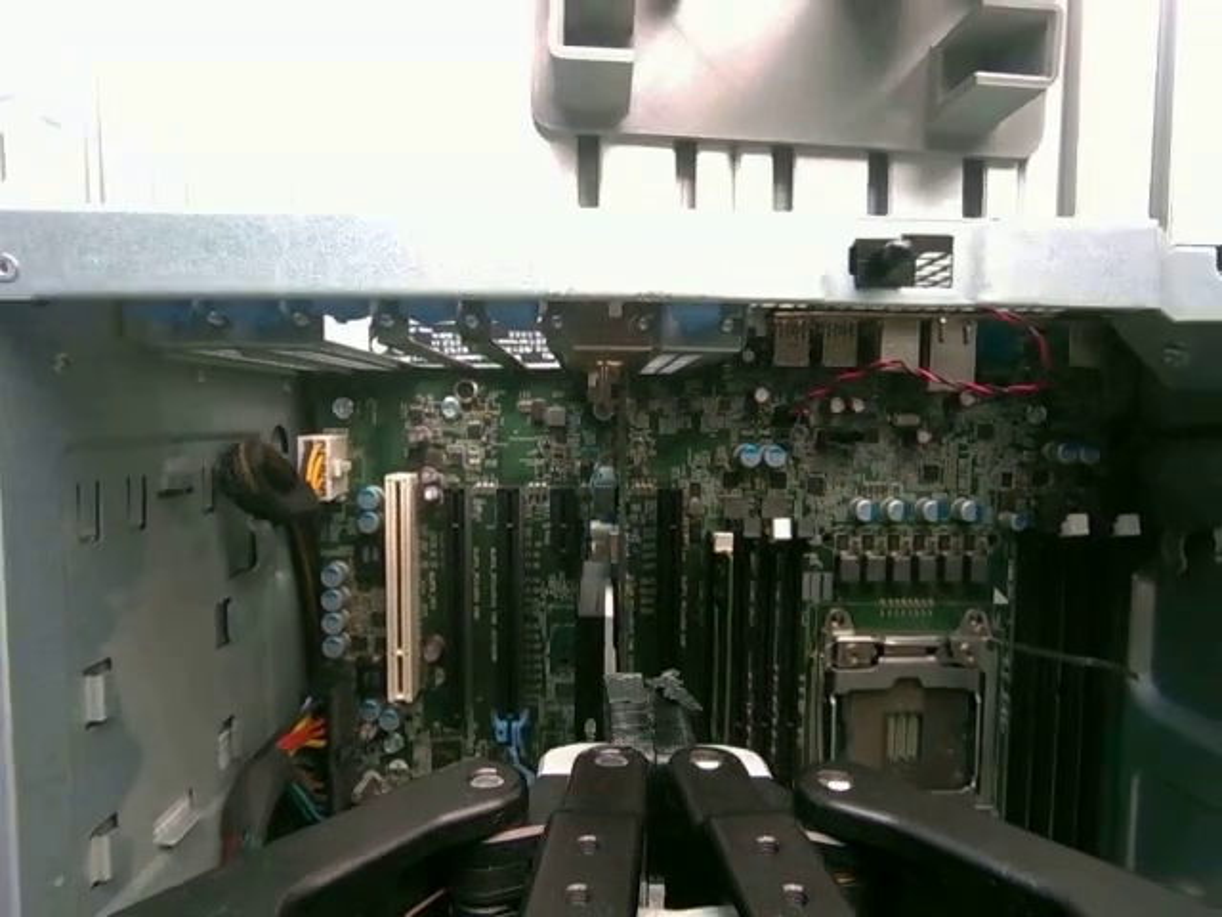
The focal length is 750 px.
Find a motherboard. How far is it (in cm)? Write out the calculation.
Location: (778, 530)
Edges: (322, 556), (1014, 560)
Size in the image = sqrt((1014 - 322)^2 + (560 - 556)^2) = 692 px
Physical size ≈ 27.2 cm
Distance = focal length * physical size / size in the image = 750 * 27.2 / 692 = 29.5 cm
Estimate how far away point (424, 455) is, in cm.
29.0
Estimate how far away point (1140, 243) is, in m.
0.141
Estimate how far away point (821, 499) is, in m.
0.294
